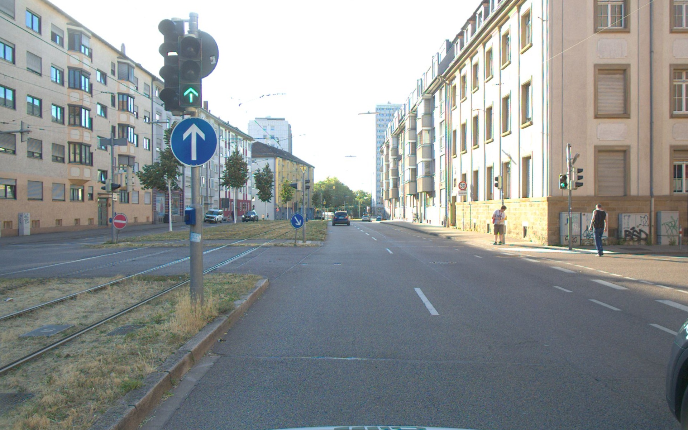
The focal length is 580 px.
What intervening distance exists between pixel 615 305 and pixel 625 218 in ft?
55.8

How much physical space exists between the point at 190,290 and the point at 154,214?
187 ft

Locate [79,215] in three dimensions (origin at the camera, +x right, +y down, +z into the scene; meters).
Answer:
(-21.59, 0.27, 46.19)

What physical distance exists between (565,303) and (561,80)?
58.4 ft

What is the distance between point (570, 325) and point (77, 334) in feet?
20.8

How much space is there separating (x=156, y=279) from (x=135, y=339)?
6331 millimetres

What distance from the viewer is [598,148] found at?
25.2 m

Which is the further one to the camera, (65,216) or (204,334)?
(65,216)

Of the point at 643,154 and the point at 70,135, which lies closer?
the point at 643,154

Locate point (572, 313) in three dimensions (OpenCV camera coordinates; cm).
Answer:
(339, 148, 879)

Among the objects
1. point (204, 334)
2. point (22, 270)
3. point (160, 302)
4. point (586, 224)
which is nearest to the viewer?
point (204, 334)

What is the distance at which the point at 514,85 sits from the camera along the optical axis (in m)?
29.8

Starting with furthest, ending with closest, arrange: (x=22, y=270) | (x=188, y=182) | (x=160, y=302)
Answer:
(x=188, y=182) > (x=22, y=270) > (x=160, y=302)

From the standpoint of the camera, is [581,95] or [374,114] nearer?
[581,95]

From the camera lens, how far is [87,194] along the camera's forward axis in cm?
4785

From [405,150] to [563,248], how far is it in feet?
167

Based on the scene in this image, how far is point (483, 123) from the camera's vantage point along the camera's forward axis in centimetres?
3557

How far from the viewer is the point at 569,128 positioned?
25.2 meters

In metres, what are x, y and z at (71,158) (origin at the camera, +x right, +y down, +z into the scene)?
(-21.54, -3.91, 44.80)

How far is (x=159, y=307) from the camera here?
856cm

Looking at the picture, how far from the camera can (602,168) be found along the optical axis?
83.6 feet

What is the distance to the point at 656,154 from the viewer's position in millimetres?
25207

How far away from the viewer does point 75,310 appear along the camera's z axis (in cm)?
870
